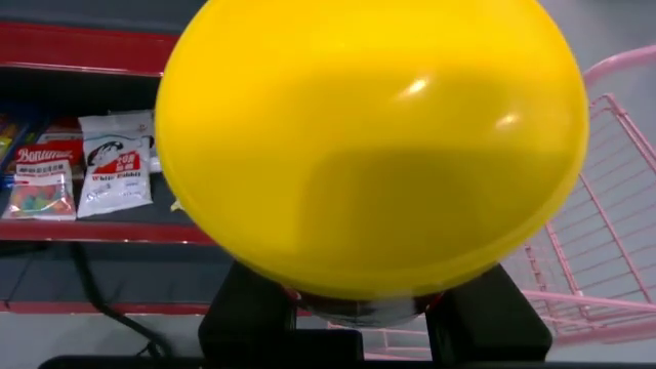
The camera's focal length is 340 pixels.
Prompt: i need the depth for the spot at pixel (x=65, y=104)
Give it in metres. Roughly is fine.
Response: Roughly 0.78 m

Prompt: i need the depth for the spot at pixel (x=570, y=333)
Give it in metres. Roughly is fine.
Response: Roughly 0.53 m

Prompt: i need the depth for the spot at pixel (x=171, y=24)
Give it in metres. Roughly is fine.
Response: Roughly 0.33 m

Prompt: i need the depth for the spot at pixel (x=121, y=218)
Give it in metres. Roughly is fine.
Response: Roughly 0.66 m

